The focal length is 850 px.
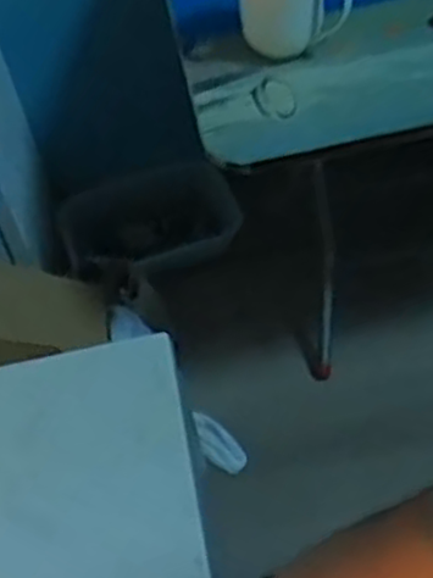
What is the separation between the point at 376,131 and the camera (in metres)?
0.80

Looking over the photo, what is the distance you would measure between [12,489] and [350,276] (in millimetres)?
884

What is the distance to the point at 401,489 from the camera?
1.24 m

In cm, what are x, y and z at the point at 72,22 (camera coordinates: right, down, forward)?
(-23.8, -43.5, 144.6)

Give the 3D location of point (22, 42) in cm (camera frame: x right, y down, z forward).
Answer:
(-33.1, -41.6, 148.5)

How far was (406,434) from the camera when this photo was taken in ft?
4.15

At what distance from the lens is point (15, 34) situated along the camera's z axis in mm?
1472

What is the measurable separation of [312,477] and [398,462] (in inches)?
5.03

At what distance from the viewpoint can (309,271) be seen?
1492 millimetres

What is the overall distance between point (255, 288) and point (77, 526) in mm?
900

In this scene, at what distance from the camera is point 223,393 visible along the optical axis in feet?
4.23

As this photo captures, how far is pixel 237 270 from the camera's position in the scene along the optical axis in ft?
5.00

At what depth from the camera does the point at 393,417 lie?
1.27m

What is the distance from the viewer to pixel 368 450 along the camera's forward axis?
1.26 m

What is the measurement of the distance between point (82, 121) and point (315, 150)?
846 millimetres

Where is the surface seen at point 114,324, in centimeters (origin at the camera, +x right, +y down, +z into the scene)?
(-13.4, 4.9, 111.2)

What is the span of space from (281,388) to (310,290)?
0.839 feet
